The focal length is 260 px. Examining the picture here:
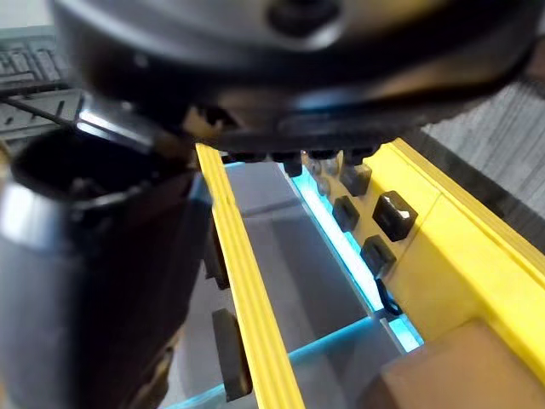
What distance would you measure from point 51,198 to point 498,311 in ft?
2.57

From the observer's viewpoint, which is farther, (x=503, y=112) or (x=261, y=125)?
(x=503, y=112)

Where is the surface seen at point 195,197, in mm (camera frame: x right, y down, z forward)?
(-22, -3, 69)

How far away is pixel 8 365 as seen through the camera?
53 millimetres

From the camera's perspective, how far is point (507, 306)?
553mm

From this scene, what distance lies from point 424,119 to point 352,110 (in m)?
0.02

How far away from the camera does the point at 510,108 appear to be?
0.64m

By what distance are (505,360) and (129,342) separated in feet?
2.44

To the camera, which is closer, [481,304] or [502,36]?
[502,36]

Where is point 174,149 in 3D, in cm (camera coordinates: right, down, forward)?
(-2.4, -1.4, 6.1)

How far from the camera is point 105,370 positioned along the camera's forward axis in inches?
2.32

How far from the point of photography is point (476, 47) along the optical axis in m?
0.05

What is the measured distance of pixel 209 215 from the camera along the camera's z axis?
0.08 metres

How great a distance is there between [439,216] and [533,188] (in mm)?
231

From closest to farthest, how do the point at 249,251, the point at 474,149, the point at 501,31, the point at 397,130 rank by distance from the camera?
the point at 501,31 → the point at 397,130 → the point at 249,251 → the point at 474,149

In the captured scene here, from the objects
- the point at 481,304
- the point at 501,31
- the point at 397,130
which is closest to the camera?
the point at 501,31

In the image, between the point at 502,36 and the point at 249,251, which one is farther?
the point at 249,251

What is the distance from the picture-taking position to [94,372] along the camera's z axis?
0.188 ft

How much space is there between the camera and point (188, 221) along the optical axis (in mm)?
67

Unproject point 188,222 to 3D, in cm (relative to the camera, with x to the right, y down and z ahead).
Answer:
(-2.3, 0.4, 6.7)

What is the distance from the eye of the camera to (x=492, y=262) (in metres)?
0.57

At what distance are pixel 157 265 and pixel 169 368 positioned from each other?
0.129ft

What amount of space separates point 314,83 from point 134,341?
2.87 inches
